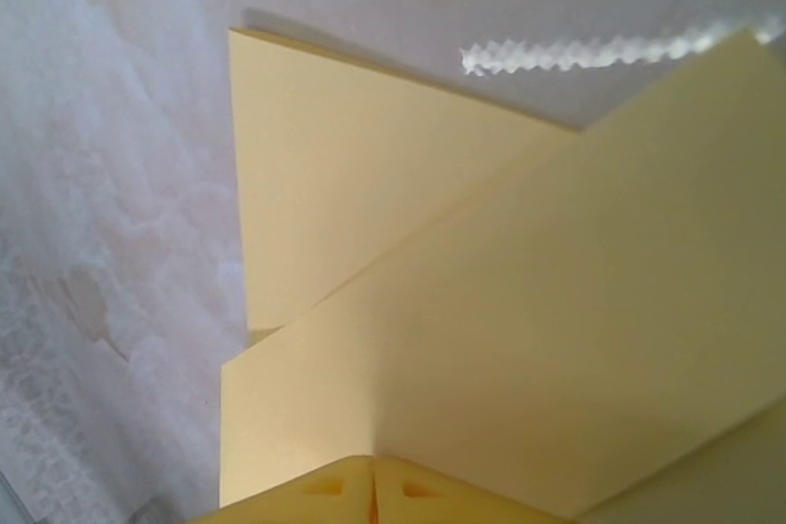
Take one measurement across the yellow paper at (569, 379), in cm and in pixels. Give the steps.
True size ~ 3.3 cm
Edges: (462, 205), (634, 484)
Apparent size = sqrt((634 - 462)**2 + (484 - 205)**2) = 328 px
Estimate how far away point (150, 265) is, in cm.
13.0
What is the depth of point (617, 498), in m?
0.06
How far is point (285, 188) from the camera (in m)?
0.08
